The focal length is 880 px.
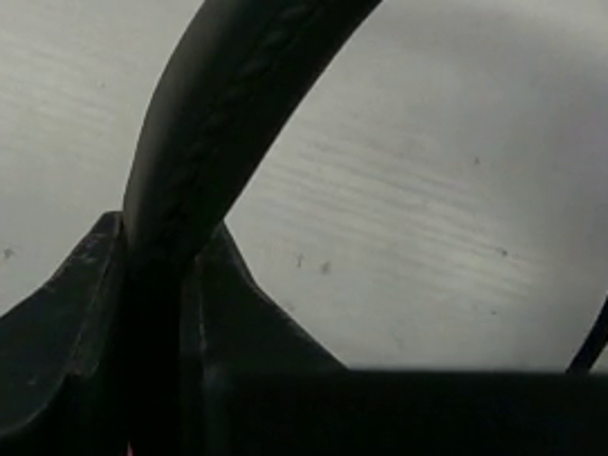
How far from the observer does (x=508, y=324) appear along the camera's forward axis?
271 mm

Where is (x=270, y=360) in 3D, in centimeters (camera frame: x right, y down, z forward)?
(-0.3, 1.3, 8.6)

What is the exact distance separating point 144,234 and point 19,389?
0.04 m

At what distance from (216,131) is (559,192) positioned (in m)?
0.19

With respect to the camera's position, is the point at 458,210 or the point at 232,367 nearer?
the point at 232,367

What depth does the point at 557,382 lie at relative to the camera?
3.7 cm

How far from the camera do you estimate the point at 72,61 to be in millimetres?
262

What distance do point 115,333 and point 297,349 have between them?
0.03 meters

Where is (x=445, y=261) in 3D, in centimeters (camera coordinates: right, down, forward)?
(4.1, 0.9, 27.0)

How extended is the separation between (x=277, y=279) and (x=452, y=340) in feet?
0.18

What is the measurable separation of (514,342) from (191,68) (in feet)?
0.63

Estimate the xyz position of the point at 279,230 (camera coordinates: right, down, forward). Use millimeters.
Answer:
(-8, 0, 266)

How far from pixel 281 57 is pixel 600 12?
0.21 metres

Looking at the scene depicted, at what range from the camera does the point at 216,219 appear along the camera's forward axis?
10.8 cm

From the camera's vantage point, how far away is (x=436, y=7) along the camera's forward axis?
0.887ft

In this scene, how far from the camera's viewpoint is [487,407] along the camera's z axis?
0.04 m

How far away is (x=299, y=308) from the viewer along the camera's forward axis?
0.875 ft

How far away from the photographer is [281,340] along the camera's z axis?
9.3cm

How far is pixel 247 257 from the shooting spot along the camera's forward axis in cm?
26.6
